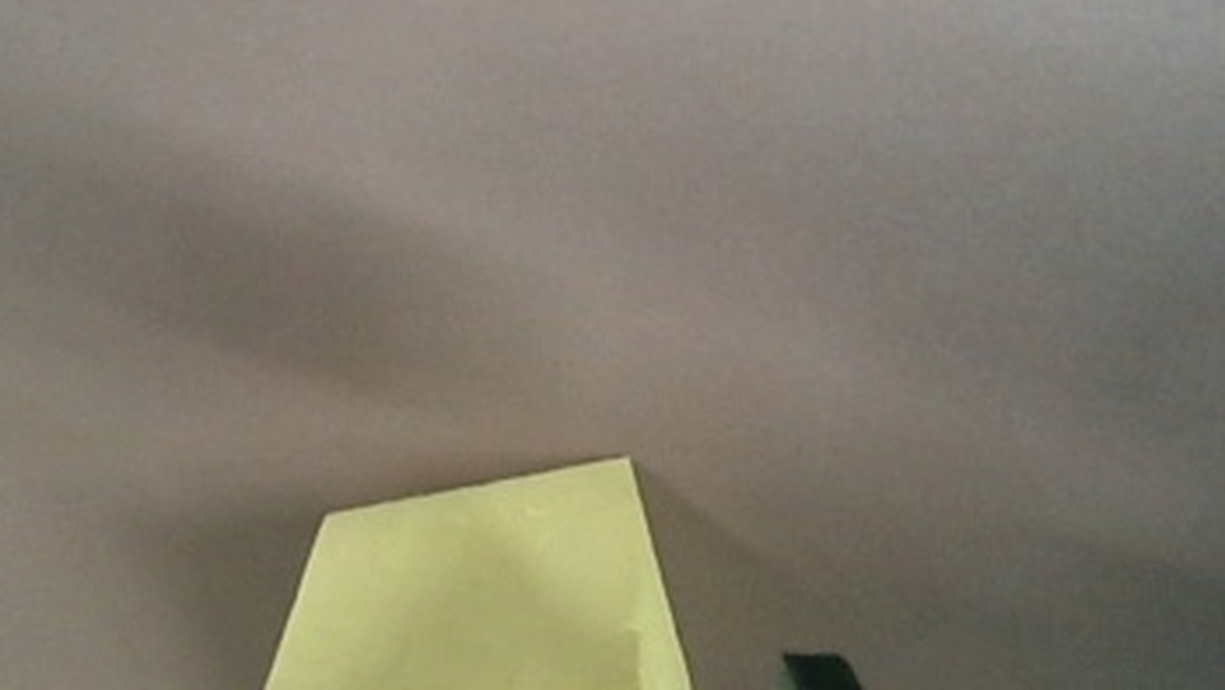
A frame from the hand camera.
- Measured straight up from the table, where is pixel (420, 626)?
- Relative to the table, the height of pixel (420, 626) is 1.5in.
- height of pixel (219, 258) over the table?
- Relative to the table, the height of pixel (219, 258) is 0.0in.
